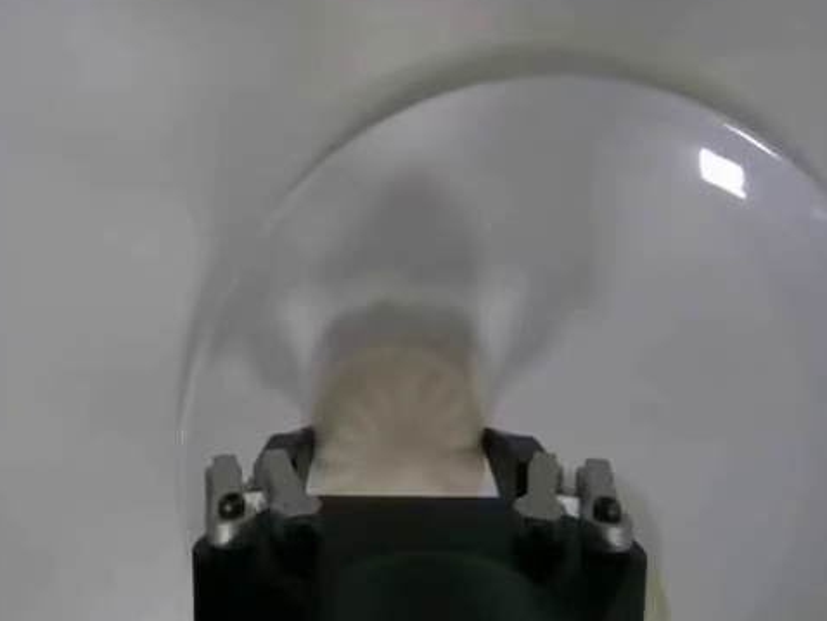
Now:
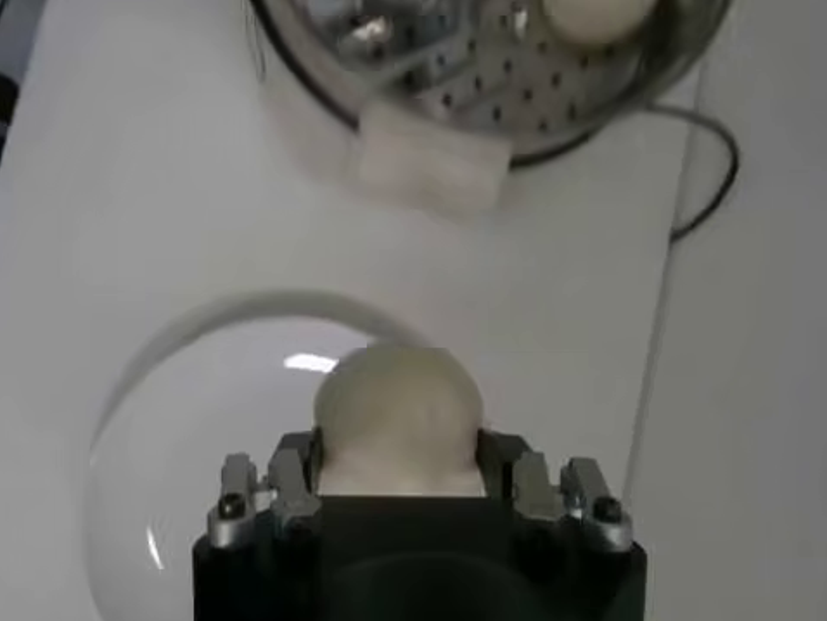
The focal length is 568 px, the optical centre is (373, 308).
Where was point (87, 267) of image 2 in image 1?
[99, 94]
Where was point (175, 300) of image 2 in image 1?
[265, 119]
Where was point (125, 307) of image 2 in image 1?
[181, 151]
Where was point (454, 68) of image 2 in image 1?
out of view
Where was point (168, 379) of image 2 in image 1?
[289, 259]
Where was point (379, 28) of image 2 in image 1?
out of view
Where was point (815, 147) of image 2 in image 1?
out of view
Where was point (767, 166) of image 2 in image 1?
out of view
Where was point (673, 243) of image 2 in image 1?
out of view
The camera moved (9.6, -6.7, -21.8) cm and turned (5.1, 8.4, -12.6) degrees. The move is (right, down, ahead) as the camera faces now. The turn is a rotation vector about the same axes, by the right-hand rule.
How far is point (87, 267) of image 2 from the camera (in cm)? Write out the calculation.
Same point in image 1: (99, 94)
Lens distortion: small
With the camera's turn undone = (99, 94) rotated by (-5.1, -8.4, 12.6) degrees = (53, 70)
Shift in y = 70 − 267 = -197 px
Pixels from centre = 70 − 308 = -238 px
Depth = (focal length × move down − pixels from centre × move ahead) ÷ shift = (568 × (-6.7) − (-238) × (-21.8)) ÷ (-197) = (-3805.6 − 5188.4) ÷ (-197) = -8994 ÷ (-197) = 45.7 cm
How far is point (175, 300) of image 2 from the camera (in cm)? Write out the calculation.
Same point in image 1: (265, 119)
Lens distortion: small
With the camera's turn undone = (265, 119) rotated by (-5.1, -8.4, 12.6) degrees = (220, 140)
Shift in y = 140 − 300 = -160 px
Pixels from centre = 140 − 308 = -168 px
Depth = (focal length × move down − pixels from centre × move ahead) ÷ shift = (568 × (-6.7) − (-168) × (-21.8)) ÷ (-160) = (-3805.6 − 3662.4) ÷ (-160) = -7468 ÷ (-160) = 46.7 cm
